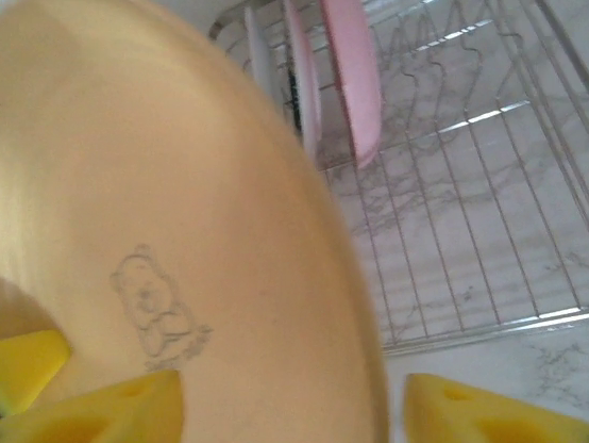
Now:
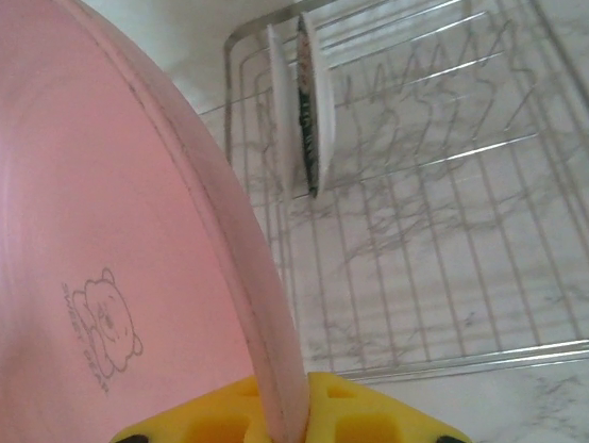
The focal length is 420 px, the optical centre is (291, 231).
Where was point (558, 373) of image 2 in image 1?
[559, 342]
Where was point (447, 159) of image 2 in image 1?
[438, 132]
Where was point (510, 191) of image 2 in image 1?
[505, 161]
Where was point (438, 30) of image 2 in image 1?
[425, 1]
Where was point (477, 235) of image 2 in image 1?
[473, 208]
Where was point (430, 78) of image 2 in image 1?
[417, 51]
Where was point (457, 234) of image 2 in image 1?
[452, 209]
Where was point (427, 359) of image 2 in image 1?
[426, 335]
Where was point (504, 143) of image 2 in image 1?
[496, 112]
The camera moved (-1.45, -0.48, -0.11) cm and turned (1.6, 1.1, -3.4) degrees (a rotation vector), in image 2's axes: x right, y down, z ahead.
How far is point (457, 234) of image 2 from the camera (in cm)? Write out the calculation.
Same point in image 1: (452, 209)
Lens distortion: small
With the camera's turn undone = (452, 209) rotated by (-1.6, -1.1, 3.4) degrees = (443, 230)
Shift in x = 443 − 457 = -14 px
Pixels from centre = 443 − 291 = 152 px
Depth = (focal length × move right − pixels from centre × move ahead) ÷ shift = (420 × (-1.45) − 152 × (-0.11)) ÷ (-14) = (-609 − (-16.72)) ÷ (-14) = -592.28 ÷ (-14) = 42.3 cm
